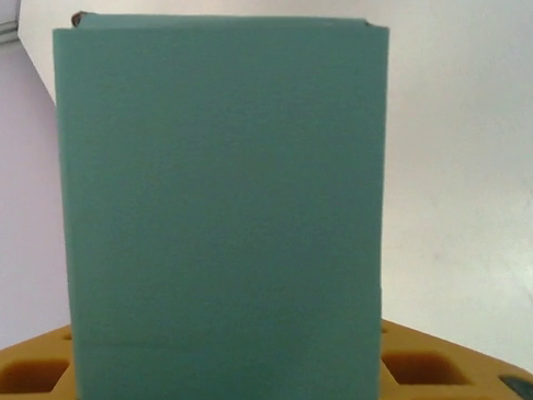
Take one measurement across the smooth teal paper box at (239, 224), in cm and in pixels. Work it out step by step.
Real span ≈ 4.0 cm
Edges: (65, 224), (380, 224)
Span in pixels = 380 − 65 = 315 px
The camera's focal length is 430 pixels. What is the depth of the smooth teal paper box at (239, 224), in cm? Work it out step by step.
Depth = focal length × real span ÷ span in pixels = 430 × 4.0 ÷ 315 = 5.5 cm
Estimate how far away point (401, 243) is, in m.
0.282
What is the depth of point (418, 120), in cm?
23.9
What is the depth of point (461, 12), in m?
0.201
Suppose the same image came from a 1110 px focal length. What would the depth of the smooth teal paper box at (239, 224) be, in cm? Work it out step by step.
Depth = focal length × real span ÷ span in pixels = 1110 × 4.0 ÷ 315 = 14.1 cm
